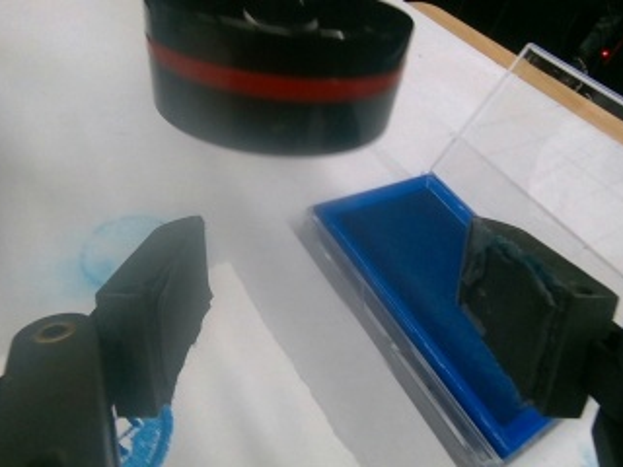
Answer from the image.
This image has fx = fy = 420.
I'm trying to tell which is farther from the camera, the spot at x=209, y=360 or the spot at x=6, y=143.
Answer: It's the spot at x=6, y=143.
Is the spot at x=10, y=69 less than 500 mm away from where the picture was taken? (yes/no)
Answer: yes
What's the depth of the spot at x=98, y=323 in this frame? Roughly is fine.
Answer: The depth is 66 mm.
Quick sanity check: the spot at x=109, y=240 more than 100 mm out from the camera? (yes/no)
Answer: yes
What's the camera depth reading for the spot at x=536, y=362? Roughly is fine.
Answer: 79 mm.
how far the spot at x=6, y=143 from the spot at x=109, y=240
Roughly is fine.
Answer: I get 94 mm.
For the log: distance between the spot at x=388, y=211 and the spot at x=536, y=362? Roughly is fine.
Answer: They're about 151 mm apart.
